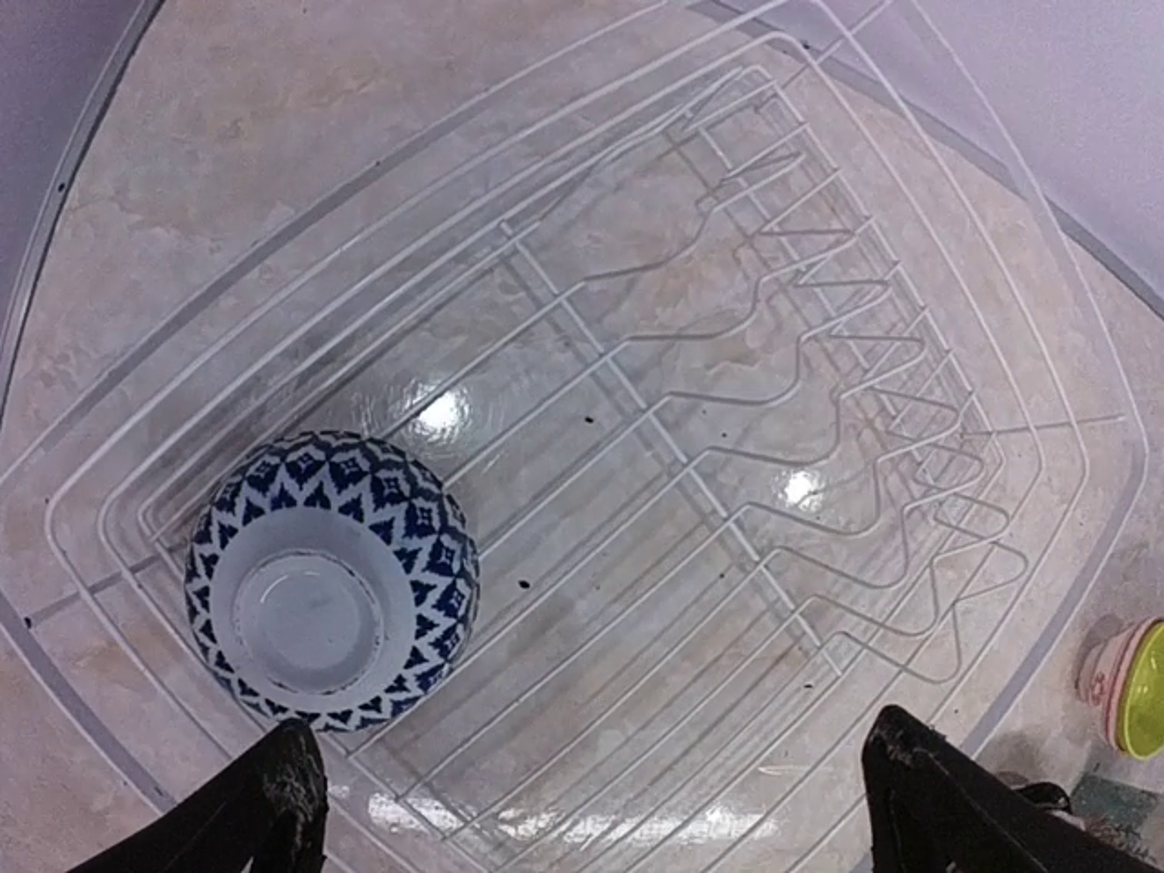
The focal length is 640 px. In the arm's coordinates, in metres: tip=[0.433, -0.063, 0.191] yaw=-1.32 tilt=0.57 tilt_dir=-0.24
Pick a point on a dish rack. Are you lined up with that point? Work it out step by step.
Dish rack: pixel (766, 431)
Where the gripper would land: (478, 594)
Gap right in the image ≈ 0.149 m
Gap up in the image ≈ 0.061 m
Image right, in the arm's axes = (cos(yaw), sin(yaw)) = (cos(-1.32), sin(-1.32)) = (0.248, -0.969)
Image up, in the arm's axes = (-sin(yaw), cos(yaw)) = (0.969, 0.248)
Move = gap right * image right + gap up * image up = 0.149 * (0.248, -0.969) + 0.061 * (0.969, 0.248) = (0.096, -0.129) m
Target = tip + move = (0.433, -0.063) + (0.096, -0.129) = (0.529, -0.192) m
Length of the move = sqrt(0.096^2 + (-0.129)^2) = 0.161 m
Lined up (within 0.02 m)? 0.161 >= 0.02, so no
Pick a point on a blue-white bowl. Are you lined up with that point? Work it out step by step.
Blue-white bowl: pixel (333, 559)
Where the gripper would land: (478, 594)
Gap right in the image ≈ -0.049 m
Gap up in the image ≈ 0.020 m
Image right, in the arm's axes = (cos(yaw), sin(yaw)) = (cos(-1.32), sin(-1.32)) = (0.248, -0.969)
Image up, in the arm's axes = (-sin(yaw), cos(yaw)) = (0.969, 0.248)
Move = gap right * image right + gap up * image up = -0.049 * (0.248, -0.969) + 0.020 * (0.969, 0.248) = (0.007, 0.052) m
Target = tip + move = (0.433, -0.063) + (0.007, 0.052) = (0.440, -0.011) m
Length of the move = sqrt(0.007^2 + 0.052^2) = 0.052 m
Lined up (within 0.02 m)? 0.052 >= 0.02, so no
